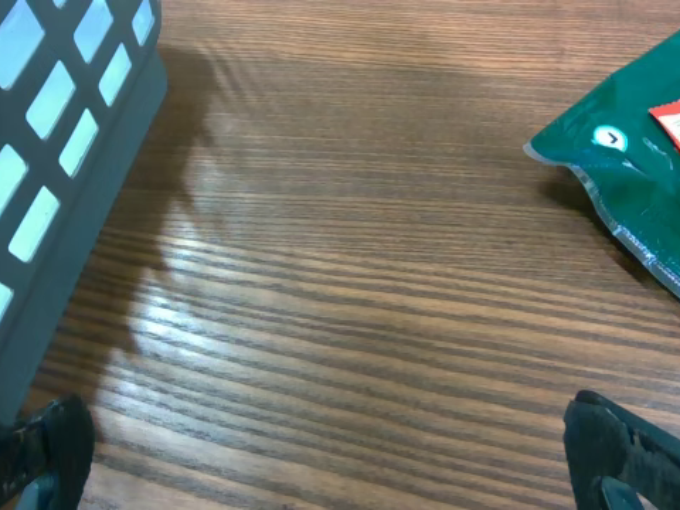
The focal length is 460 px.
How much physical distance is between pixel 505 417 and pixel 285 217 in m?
0.125

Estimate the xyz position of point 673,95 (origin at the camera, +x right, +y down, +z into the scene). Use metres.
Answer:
(0.156, -0.075, 0.216)

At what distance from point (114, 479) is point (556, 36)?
1.009ft

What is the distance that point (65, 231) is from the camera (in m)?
0.182

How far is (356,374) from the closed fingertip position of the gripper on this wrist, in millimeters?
89

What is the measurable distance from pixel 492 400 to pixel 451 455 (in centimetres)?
2.6

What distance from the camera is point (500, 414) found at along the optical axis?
0.174 metres

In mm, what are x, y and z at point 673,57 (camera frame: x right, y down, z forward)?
(162, -96, 225)

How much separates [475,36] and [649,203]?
0.450 ft

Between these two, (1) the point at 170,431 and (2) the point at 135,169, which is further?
(2) the point at 135,169

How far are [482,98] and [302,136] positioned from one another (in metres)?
0.097

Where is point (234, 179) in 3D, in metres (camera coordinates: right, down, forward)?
(-0.052, -0.037, 0.226)

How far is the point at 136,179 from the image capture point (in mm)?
228

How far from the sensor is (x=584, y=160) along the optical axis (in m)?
0.191

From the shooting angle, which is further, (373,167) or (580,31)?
(580,31)

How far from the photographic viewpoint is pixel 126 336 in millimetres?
193

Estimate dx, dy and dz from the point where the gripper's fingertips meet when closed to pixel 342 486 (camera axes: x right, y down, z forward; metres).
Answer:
(0.003, 0.050, 0.070)

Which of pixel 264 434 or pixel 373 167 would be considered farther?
pixel 373 167

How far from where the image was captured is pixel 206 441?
174 mm

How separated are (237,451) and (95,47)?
161 mm

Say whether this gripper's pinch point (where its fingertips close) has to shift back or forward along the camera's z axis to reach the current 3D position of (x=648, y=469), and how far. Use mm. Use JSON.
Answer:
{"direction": "back", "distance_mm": 25}

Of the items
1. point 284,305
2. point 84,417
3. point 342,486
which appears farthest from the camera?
point 284,305

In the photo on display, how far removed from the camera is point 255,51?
265mm

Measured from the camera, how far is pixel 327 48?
0.264m

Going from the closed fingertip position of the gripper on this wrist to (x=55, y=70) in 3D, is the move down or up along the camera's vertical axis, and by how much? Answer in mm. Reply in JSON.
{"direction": "up", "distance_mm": 96}

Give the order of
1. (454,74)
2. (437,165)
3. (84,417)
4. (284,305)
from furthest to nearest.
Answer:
(454,74) > (437,165) > (284,305) > (84,417)

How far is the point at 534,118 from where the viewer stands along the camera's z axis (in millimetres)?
235
